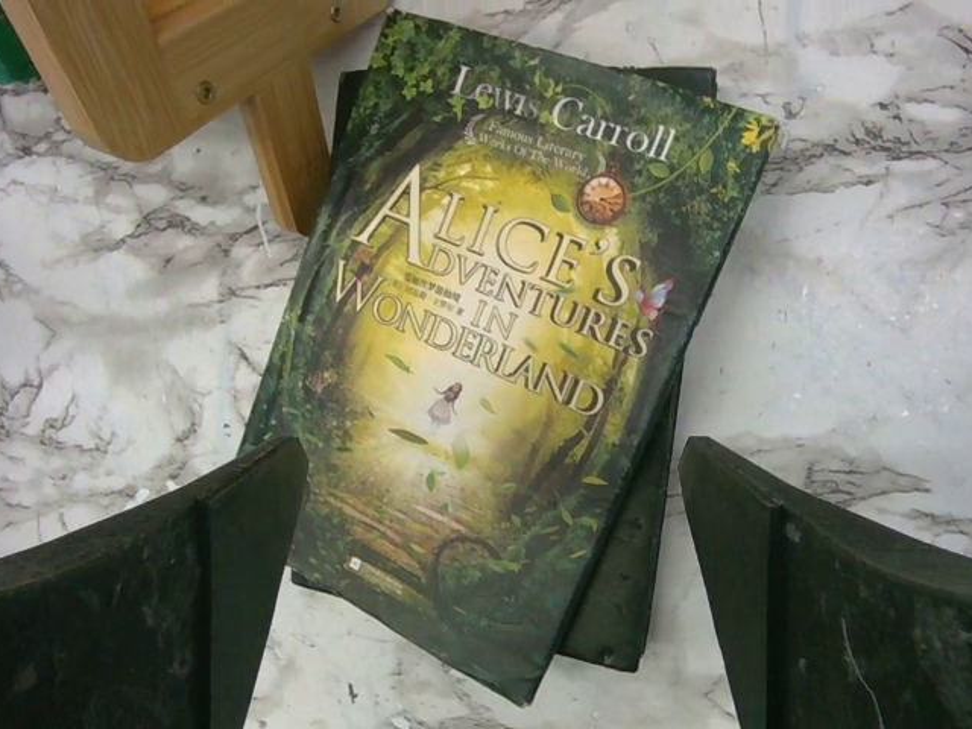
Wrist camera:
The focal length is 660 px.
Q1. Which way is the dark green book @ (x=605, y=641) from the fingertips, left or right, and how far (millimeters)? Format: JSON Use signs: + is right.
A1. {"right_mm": 39}

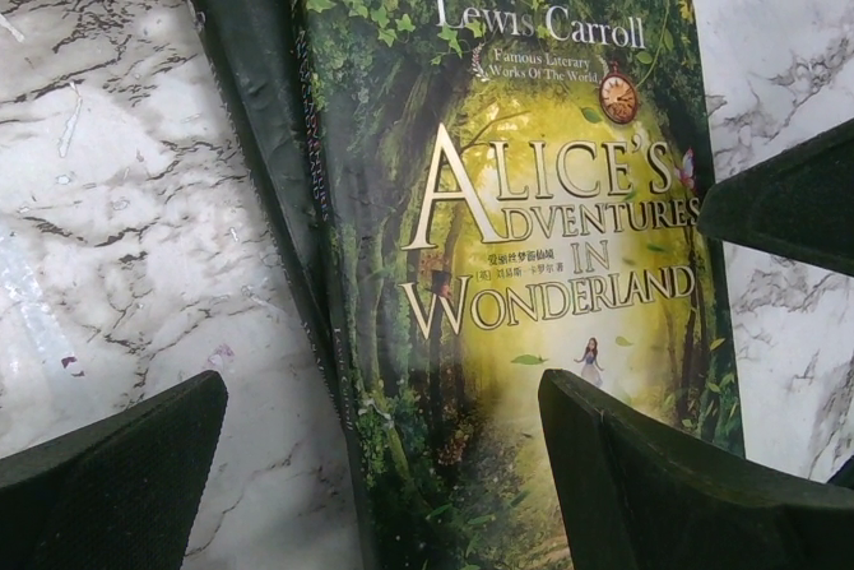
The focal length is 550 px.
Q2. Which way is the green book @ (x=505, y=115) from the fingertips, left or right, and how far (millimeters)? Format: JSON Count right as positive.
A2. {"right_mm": 37}

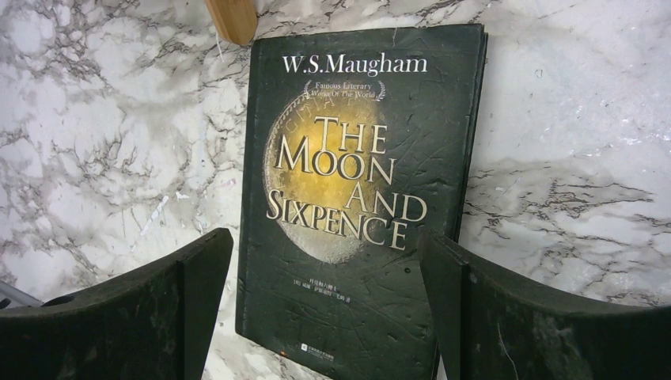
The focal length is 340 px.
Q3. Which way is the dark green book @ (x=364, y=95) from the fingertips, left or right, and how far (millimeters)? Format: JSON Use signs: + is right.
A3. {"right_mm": 23}

